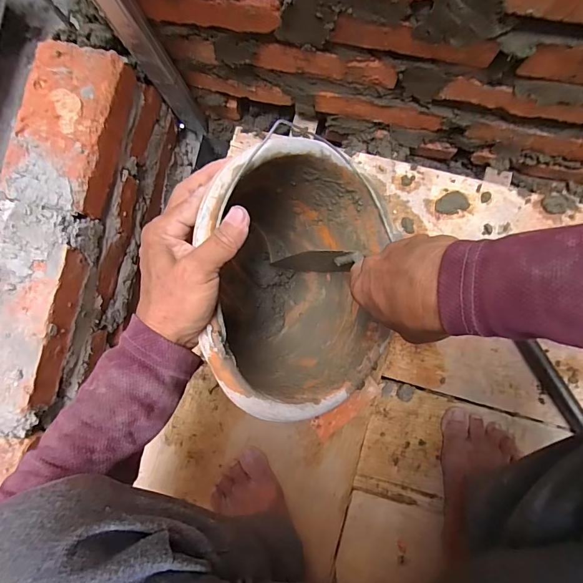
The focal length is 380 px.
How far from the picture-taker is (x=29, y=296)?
411 millimetres

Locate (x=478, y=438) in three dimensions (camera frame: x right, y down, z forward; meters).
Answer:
(0.243, 0.191, 0.488)

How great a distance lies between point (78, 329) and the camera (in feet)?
1.504

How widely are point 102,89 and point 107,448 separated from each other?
1.278ft

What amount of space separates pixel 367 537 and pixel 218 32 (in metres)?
0.643

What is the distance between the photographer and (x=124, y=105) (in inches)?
18.09

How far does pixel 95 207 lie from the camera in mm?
450

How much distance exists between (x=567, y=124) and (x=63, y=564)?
590 mm

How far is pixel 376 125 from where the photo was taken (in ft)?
1.738

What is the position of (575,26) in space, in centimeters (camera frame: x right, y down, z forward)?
(23.7, -22.2, 31.4)

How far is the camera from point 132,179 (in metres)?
0.509

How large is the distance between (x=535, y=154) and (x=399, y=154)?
0.580 ft

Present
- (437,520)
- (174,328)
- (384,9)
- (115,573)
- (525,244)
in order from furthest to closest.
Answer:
(437,520), (384,9), (174,328), (525,244), (115,573)

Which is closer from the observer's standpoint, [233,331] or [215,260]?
[215,260]

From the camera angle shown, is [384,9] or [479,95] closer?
[384,9]

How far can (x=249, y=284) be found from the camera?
498mm

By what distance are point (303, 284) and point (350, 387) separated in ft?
0.538

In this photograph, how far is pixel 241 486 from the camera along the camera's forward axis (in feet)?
1.628

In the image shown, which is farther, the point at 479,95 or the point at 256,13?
the point at 479,95

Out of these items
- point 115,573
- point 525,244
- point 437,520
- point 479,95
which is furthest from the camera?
point 437,520

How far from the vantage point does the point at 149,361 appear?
26.4 cm

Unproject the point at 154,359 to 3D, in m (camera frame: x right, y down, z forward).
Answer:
(-0.097, 0.048, 0.266)

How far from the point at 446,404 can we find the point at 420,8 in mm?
453
